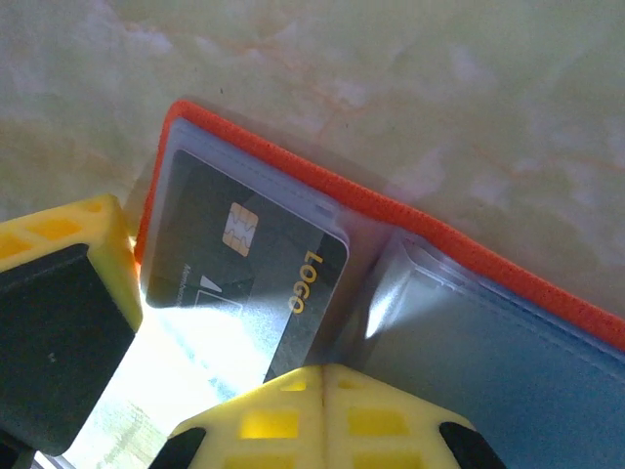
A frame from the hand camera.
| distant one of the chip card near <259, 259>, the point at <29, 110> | point at <29, 110> |
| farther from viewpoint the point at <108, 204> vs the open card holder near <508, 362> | point at <108, 204> |
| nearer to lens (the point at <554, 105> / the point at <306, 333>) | point at <554, 105> |
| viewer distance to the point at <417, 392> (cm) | 9 |
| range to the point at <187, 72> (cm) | 10 |
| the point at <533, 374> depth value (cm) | 8 |
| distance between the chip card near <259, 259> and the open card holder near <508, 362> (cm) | 6 |
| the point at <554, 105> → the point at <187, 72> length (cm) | 9 |
